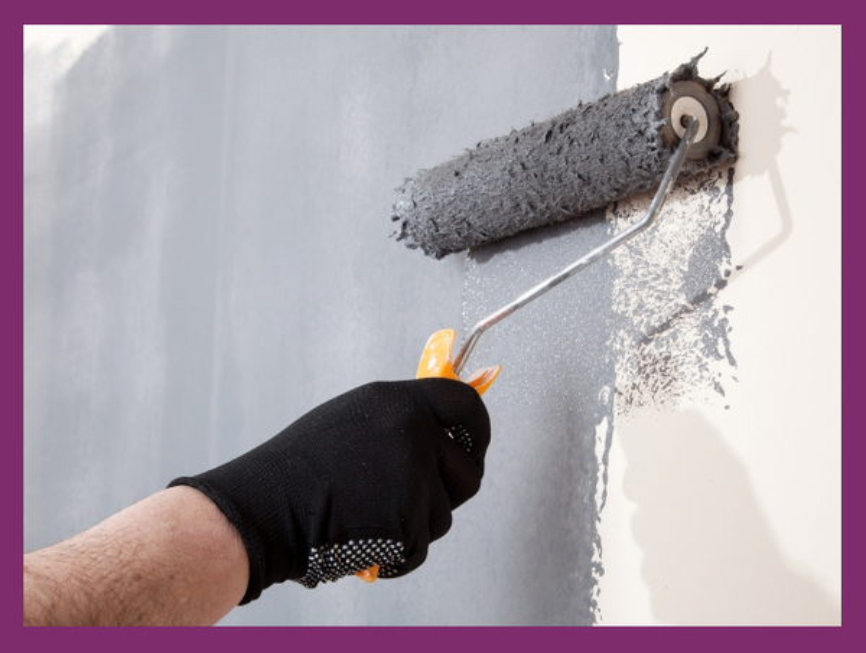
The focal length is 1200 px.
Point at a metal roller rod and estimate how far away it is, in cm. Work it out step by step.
Position in the image: (592, 255)
Edges: (456, 365), (699, 126)
Size in pixels = sqrt((699 - 456)^2 + (365 - 126)^2) = 341 px
Actual size ≈ 16.0 cm
Depth = focal length * actual size / size in pixels = 1200 * 16.0 / 341 = 56.3 cm
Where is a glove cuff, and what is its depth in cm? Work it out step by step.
Position in the image: (246, 539)
Edges: (188, 476), (289, 577)
Size in pixels = sqrt((289 - 188)^2 + (577 - 476)^2) = 143 px
Actual size ≈ 6.5 cm
Depth = focal length * actual size / size in pixels = 1200 * 6.5 / 143 = 54.5 cm
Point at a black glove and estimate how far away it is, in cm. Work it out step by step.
Position in the image: (354, 483)
Edges: (241, 535), (487, 423)
Size in pixels = sqrt((487 - 241)^2 + (535 - 423)^2) = 270 px
Actual size ≈ 12.6 cm
Depth = focal length * actual size / size in pixels = 1200 * 12.6 / 270 = 56.0 cm
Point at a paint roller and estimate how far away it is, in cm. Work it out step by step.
Position in the image: (562, 185)
Edges: (358, 574), (718, 81)
Size in pixels = sqrt((718 - 358)^2 + (574 - 81)^2) = 610 px
Actual size ≈ 30.1 cm
Depth = focal length * actual size / size in pixels = 1200 * 30.1 / 610 = 59.2 cm
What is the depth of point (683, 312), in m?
0.580
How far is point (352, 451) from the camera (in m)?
0.562
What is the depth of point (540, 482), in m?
0.646
